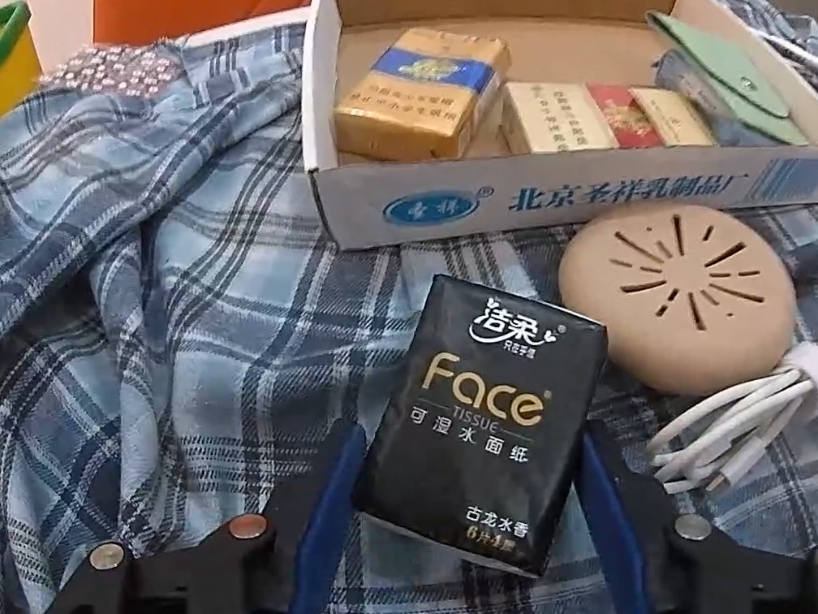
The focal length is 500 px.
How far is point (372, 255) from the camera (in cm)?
17.7
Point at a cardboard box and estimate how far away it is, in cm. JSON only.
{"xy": [567, 21], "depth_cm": 28.6}
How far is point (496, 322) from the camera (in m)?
0.122
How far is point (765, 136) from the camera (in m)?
0.183
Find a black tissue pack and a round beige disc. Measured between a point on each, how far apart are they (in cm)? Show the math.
Black tissue pack: pixel (467, 469), depth ≈ 10.8 cm
Round beige disc: pixel (693, 300), depth ≈ 14.1 cm
Difference across the image ≈ 7.9 cm
Depth difference = 14.1 - 10.8 = 3.3 cm
Straight-line distance = √(difference across the image² + depth difference²) = √(7.9² + 3.3²) = 8.6 cm
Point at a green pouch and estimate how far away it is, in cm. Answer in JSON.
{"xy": [751, 98], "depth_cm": 19.1}
